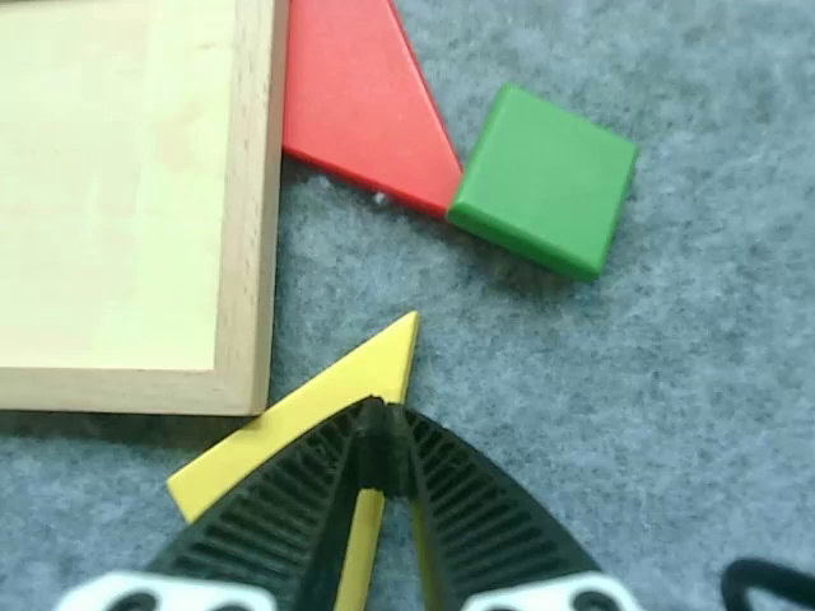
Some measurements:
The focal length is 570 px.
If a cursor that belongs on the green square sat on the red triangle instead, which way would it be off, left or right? Left
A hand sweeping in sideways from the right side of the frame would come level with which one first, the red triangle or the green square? The green square
